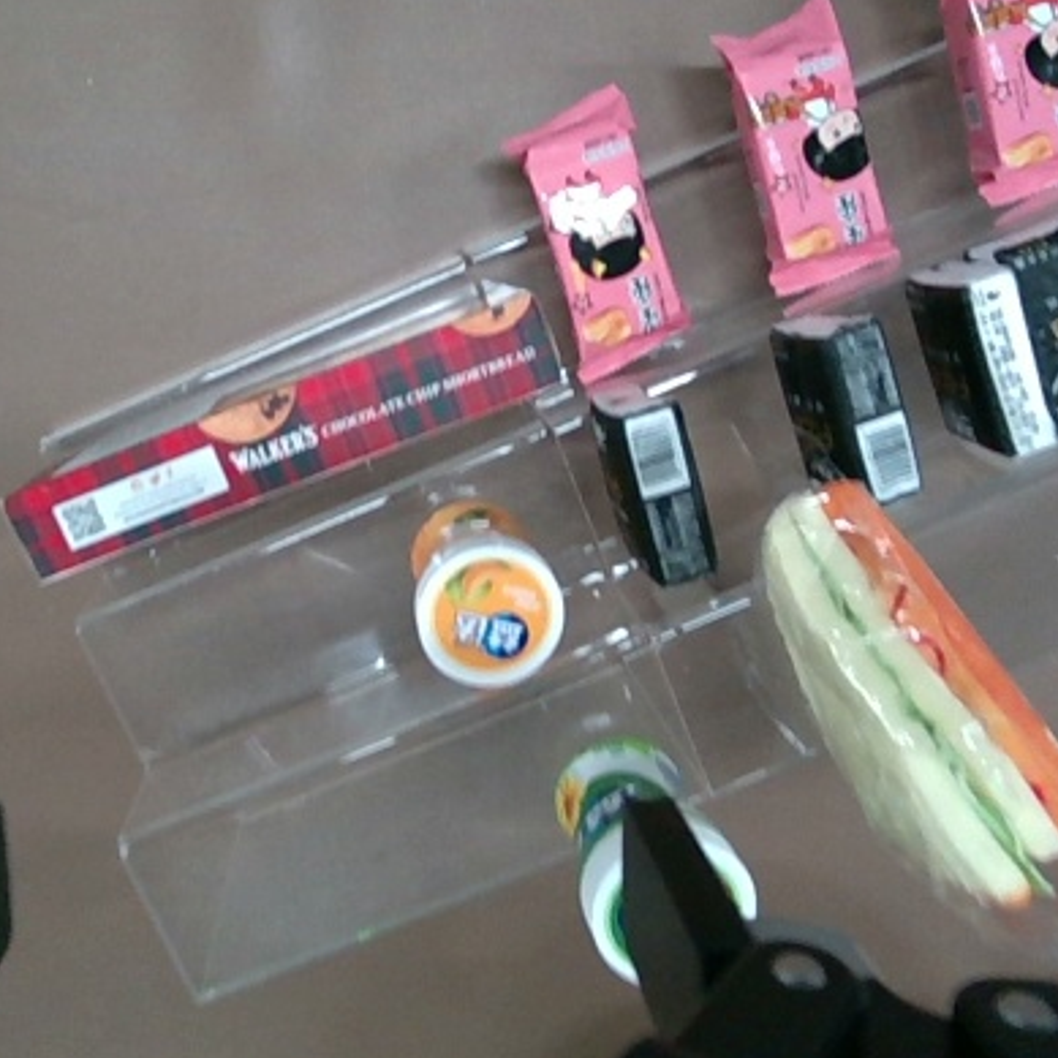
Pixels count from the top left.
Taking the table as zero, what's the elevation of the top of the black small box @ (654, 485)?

approximately 0.144 metres

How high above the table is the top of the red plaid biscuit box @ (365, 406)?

approximately 0.113 metres

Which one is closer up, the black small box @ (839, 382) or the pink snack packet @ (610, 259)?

the black small box

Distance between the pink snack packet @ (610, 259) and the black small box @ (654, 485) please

approximately 0.118 metres

